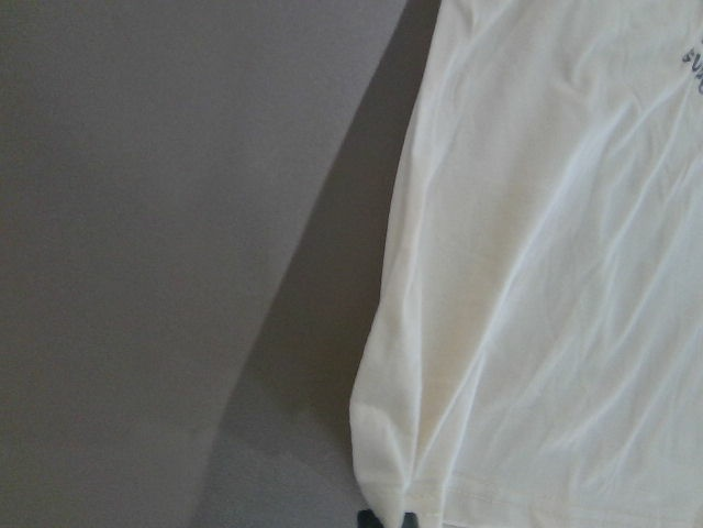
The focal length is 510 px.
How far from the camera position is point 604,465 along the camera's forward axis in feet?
0.840

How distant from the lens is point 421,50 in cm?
18.4

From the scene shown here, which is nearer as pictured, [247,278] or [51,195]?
[51,195]

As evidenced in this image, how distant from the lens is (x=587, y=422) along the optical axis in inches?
9.69

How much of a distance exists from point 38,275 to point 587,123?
0.704ft

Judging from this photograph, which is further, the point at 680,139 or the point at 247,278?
the point at 680,139

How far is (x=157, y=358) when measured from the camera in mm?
158

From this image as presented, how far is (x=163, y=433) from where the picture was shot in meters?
0.162

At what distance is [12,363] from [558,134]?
212mm

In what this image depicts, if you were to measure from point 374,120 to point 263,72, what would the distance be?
0.136 feet

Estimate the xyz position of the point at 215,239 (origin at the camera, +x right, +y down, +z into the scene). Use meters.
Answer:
(-0.043, -0.009, 0.161)

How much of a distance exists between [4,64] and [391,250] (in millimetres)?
127

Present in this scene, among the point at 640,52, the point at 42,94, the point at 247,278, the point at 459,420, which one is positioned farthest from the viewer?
the point at 640,52

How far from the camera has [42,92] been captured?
13.6 centimetres

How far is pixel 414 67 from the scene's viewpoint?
0.184 m

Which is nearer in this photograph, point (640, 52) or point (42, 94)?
point (42, 94)

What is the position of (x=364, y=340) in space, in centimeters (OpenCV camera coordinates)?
(0.4, 2.7, 18.8)

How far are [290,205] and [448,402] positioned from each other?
10.0cm

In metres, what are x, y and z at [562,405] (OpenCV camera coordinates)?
(0.098, 0.064, 0.237)

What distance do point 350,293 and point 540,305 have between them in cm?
9.2

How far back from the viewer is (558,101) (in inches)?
8.38

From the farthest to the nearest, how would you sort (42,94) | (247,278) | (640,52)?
(640,52)
(247,278)
(42,94)

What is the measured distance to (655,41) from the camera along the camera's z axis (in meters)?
0.236
